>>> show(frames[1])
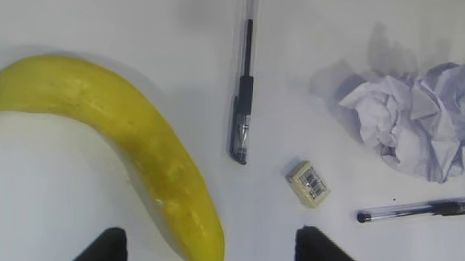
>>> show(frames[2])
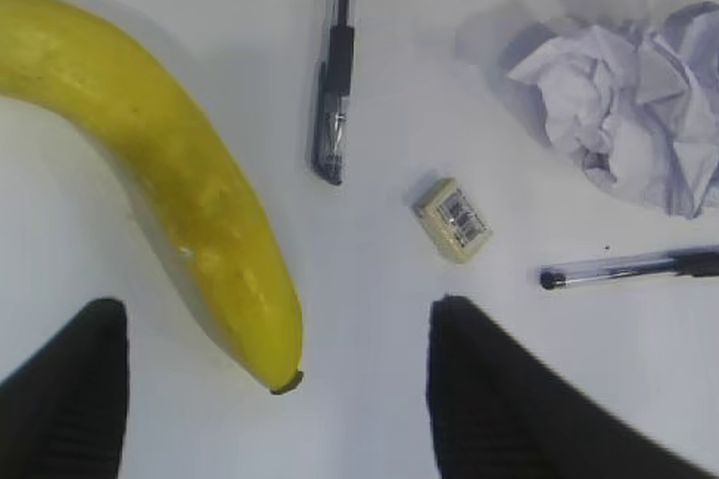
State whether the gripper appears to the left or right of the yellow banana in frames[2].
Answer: right
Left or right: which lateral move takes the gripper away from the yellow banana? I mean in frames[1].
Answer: right
